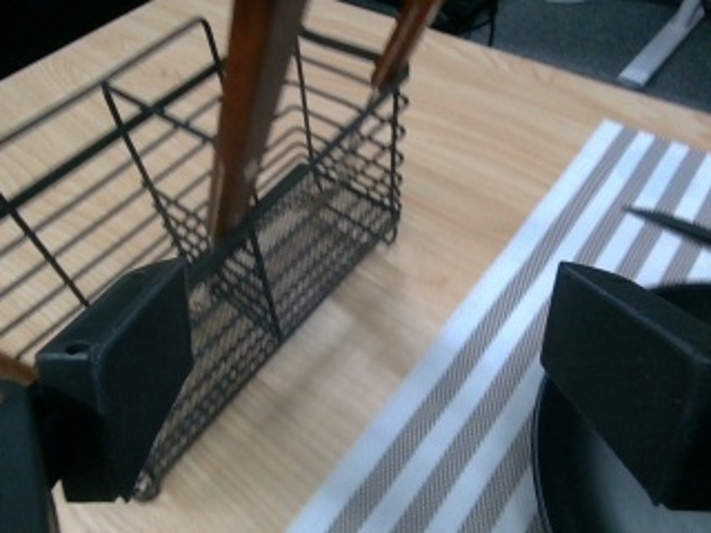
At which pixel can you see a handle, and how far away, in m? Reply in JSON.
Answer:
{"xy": [254, 101], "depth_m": 0.111}

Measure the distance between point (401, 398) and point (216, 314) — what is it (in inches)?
4.69

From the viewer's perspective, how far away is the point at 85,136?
1.316 ft

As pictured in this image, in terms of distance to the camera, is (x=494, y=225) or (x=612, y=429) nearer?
(x=612, y=429)

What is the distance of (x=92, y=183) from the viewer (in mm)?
366

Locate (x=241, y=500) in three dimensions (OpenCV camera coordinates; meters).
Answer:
(-0.055, 0.112, 0.227)

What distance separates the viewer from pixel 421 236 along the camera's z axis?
1.058 feet

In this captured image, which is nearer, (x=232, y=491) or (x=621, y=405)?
(x=621, y=405)

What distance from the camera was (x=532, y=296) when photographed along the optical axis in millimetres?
292

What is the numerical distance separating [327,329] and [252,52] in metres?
0.201

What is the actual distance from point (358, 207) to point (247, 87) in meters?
0.232

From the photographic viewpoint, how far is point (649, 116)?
1.271 feet

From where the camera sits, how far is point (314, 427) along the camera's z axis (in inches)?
9.76

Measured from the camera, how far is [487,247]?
0.315 metres

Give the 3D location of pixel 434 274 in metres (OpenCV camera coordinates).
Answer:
(0.048, 0.005, 0.304)

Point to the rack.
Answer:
(185,223)

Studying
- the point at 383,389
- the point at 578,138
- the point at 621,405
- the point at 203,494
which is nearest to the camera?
the point at 621,405

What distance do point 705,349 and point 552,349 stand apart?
0.033 meters

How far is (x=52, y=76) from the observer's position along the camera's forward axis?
463 millimetres
